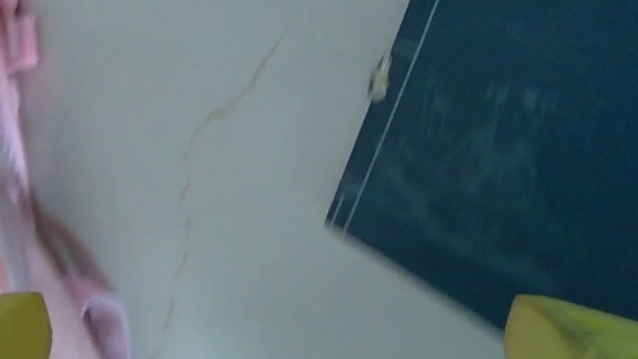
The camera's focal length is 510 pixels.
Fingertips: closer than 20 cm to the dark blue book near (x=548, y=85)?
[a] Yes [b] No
a
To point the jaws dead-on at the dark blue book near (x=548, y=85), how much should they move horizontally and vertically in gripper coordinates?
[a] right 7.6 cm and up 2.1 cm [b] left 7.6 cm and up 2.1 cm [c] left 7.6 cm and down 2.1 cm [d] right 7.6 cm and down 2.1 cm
a
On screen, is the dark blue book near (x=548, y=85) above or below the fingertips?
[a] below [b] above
b
